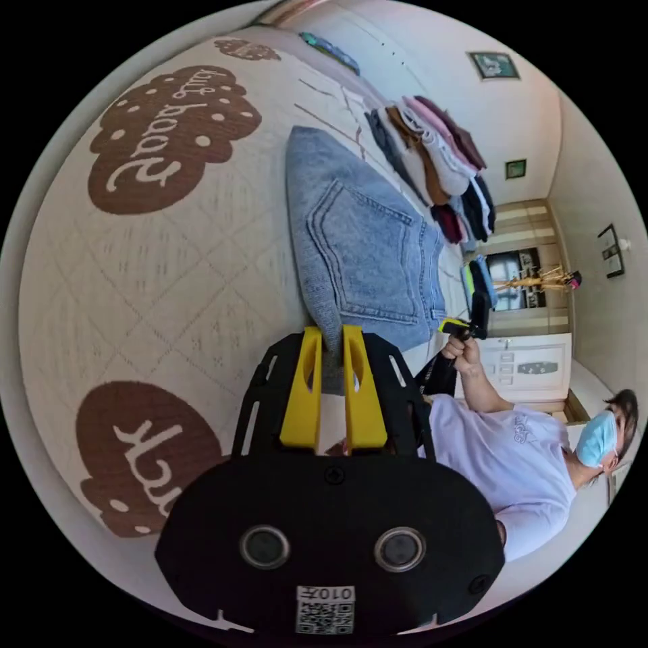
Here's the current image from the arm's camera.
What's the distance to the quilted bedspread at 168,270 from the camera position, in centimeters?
10.7 cm.
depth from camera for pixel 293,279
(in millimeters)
The camera is 189 mm from pixel 293,279.
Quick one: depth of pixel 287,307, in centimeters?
I'd say 18.2 cm.
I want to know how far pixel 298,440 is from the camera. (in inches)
2.5 in from the camera.
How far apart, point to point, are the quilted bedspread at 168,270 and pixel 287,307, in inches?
Roughly 4.4 in.
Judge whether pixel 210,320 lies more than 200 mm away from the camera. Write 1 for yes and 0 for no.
0
